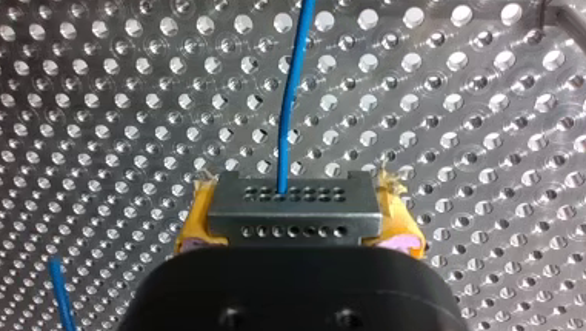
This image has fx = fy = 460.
Operator: Taking pixel (148, 157) as the closer one, how much farther is pixel (23, 264) (centimetres)? Digits only.
Robot: 8.8
Operator: If I'm looking through this camera, how far away is pixel (160, 42) (centimetres)? Digits only.
Robot: 24.3
Operator: Along the viewing direction, how far away is pixel (51, 307) (centimetres)? Digits only.
Robot: 39.7
Operator: Say the depth of pixel (151, 100). Answer in centimetres. Digits only.
Robot: 26.5
Operator: Where along the depth axis is pixel (14, 43), counting from the camera (centimetres)? Digits only.
Robot: 26.4
Operator: camera to pixel (479, 194) distance pls
Answer in centimetres. Digits only.
Robot: 24.6
Operator: I'd like to know the distance between pixel (14, 43) and pixel (23, 264). Answer in centimetres. Digits only.
Robot: 19.4
Operator: What is the distance between pixel (160, 42) and pixel (479, 194), measured point to point (centimetres)? Digits only.
Robot: 18.6
